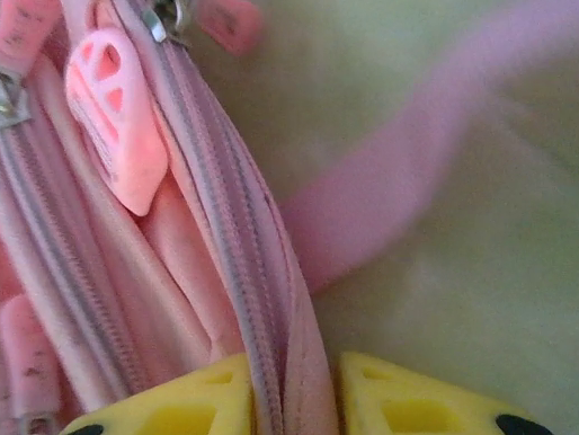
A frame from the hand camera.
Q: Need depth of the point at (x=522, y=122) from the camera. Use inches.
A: The camera is 3.0 inches from the point at (x=522, y=122).
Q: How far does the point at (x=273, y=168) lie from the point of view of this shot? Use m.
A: It's 0.110 metres away.
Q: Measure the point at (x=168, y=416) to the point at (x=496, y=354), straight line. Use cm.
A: I'd say 5.8 centimetres.
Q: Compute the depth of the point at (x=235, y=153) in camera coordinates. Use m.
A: About 0.079 metres from the camera.
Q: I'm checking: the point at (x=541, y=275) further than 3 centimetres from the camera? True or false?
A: true
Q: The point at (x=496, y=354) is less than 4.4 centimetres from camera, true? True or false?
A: false
